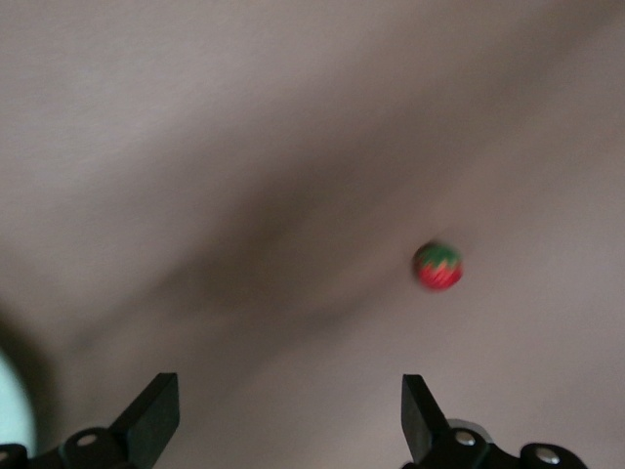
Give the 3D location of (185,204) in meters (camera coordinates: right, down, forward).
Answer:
(-0.076, -0.020, 0.220)

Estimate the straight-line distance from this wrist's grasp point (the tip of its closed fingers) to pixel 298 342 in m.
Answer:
0.099

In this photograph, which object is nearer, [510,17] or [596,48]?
[510,17]

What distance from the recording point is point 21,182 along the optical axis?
7.65 inches

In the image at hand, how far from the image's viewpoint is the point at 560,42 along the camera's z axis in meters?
0.266

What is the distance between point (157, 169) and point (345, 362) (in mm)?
184

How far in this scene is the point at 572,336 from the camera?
34.3 cm

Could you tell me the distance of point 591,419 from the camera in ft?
1.243

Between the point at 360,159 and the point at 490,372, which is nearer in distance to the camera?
the point at 360,159

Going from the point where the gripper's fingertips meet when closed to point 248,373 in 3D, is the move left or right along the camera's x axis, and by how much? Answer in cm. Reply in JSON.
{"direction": "left", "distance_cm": 3.5}

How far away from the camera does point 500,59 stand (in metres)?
0.255

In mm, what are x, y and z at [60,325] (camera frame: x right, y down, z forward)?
(-147, 50, 216)

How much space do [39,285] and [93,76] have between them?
11.7cm

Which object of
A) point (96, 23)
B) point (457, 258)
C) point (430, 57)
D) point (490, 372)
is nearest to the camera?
point (96, 23)

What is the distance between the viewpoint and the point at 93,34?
7.39 inches

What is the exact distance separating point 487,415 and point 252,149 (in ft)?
1.007

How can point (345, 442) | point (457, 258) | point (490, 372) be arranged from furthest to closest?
point (490, 372) → point (345, 442) → point (457, 258)

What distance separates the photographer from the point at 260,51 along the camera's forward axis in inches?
8.33

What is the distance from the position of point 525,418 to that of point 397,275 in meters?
0.213

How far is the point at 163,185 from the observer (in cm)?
21.4

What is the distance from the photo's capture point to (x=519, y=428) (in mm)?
352

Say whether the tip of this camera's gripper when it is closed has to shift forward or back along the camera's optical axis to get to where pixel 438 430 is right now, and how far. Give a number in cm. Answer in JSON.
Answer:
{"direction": "back", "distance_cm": 5.1}

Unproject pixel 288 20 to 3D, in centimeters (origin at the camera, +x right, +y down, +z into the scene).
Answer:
(-1.5, -12.3, 21.2)

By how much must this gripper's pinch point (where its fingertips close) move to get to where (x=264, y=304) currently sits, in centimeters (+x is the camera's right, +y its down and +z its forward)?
(-2.3, -1.9, 8.5)

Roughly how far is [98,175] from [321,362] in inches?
7.38

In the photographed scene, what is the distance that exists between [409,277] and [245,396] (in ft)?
0.470

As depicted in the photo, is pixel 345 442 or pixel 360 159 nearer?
pixel 360 159
